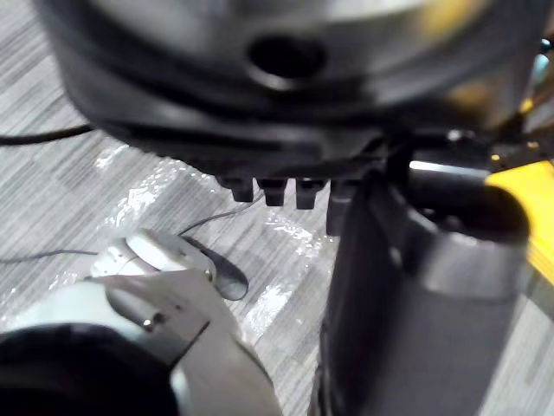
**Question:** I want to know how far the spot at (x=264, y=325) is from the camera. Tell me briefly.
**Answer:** Looks like 60.4 cm.

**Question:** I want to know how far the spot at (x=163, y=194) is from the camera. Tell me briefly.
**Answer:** Looks like 59.6 cm.

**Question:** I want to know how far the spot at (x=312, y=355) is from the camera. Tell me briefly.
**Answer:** Looks like 61.5 cm.

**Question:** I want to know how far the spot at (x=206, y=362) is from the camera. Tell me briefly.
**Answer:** Looks like 14.4 cm.

